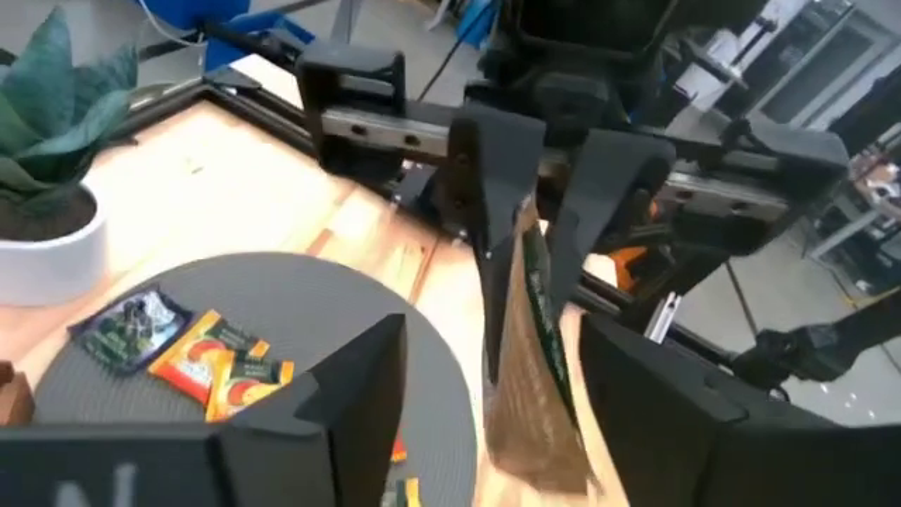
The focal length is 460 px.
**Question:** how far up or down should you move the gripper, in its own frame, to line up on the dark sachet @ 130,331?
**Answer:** down 13.5 centimetres

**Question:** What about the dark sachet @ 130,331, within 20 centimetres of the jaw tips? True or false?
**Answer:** false

